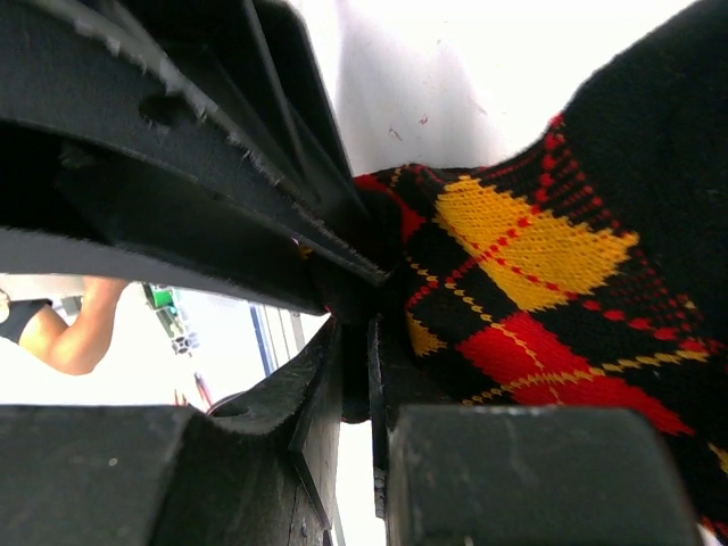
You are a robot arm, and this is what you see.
The image puts point (677,238) at a depth of 7.0 centimetres.
Between point (120,180) and point (245,175), the distance is 3.2 centimetres.
Point (266,258) is at a depth of 13.1 centimetres.
The Euclidean distance from point (266,258) to point (124,193) measures 4.1 centimetres.
The depth of point (529,345) is 10.9 centimetres.
The distance from the camera to point (270,328) minus the distance to point (124,193) comes out to 21.4 centimetres.
From the lens, point (245,175) is about 9.4 centimetres away.
